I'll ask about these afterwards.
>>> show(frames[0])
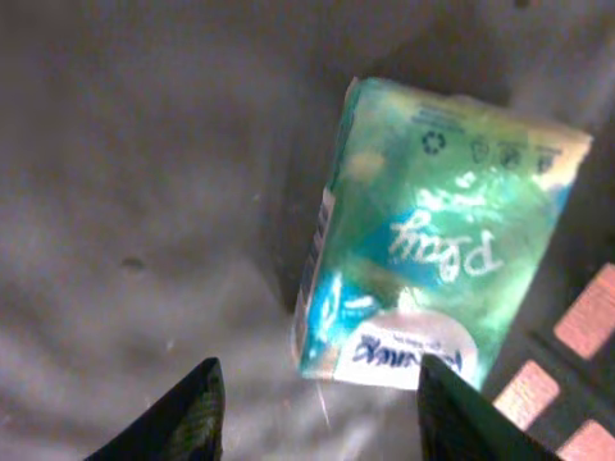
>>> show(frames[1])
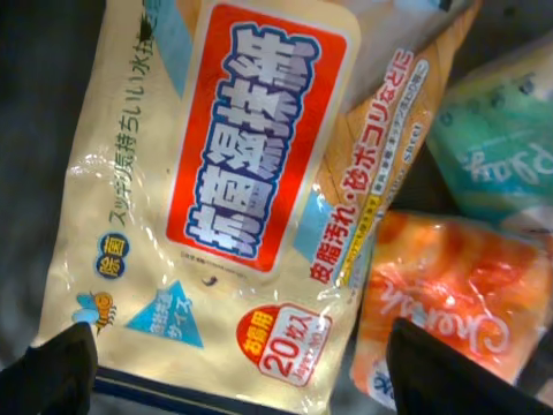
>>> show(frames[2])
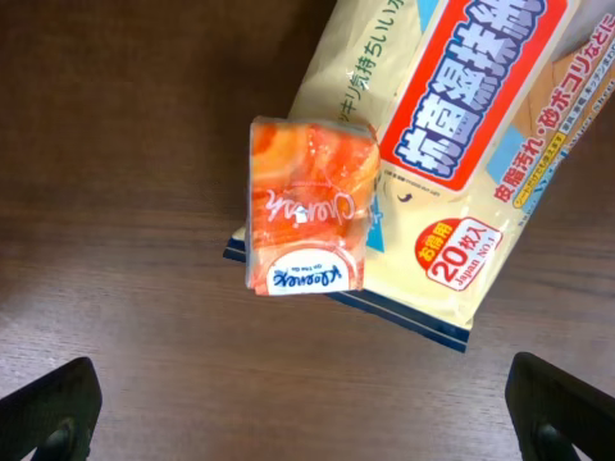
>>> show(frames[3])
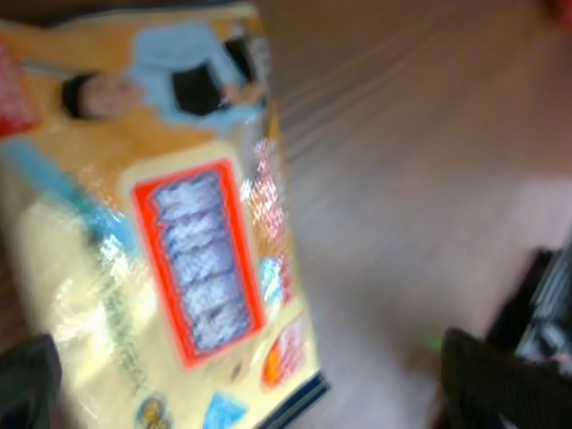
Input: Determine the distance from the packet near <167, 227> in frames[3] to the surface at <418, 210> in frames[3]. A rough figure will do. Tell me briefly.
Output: Around 9 inches, point to point.
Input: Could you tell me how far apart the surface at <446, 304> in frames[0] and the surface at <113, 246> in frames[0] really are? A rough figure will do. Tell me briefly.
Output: Looks like 3 inches.
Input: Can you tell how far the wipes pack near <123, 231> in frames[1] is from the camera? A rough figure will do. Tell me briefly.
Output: About 5 inches.
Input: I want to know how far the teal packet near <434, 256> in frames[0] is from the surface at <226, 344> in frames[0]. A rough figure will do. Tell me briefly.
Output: roughly 3 inches
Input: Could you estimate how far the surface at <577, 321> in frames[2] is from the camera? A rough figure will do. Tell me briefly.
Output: Depth: 9 inches.
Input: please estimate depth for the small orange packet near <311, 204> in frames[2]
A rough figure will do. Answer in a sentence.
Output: I'd estimate 7 inches.
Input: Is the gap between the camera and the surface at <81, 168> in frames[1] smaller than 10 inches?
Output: Yes
